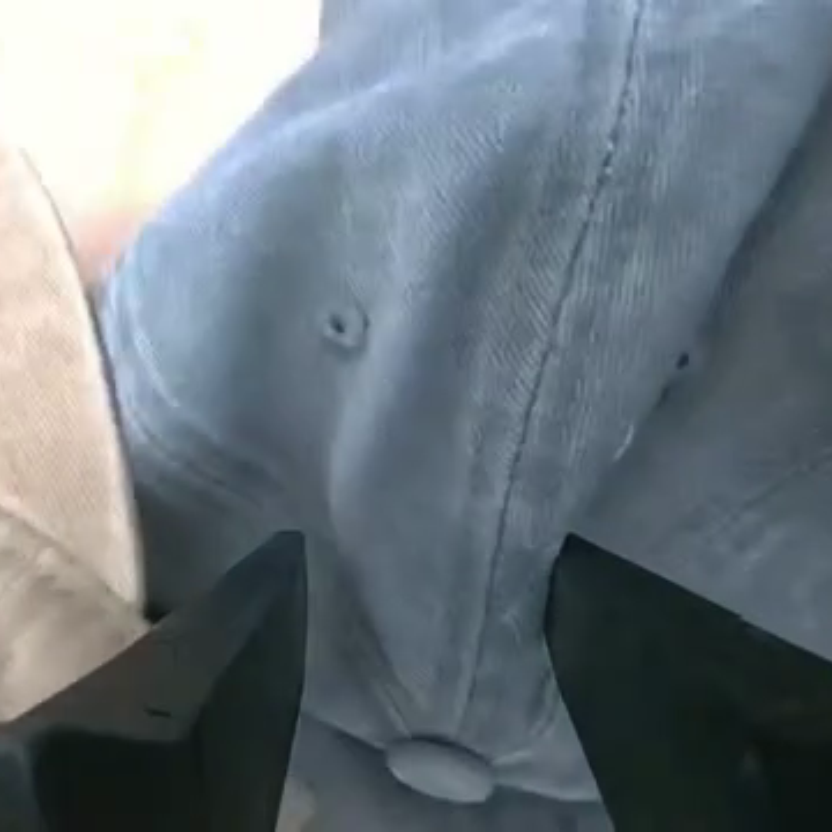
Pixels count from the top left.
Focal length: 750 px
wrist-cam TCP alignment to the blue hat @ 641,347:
29mm to the right and 32mm up.
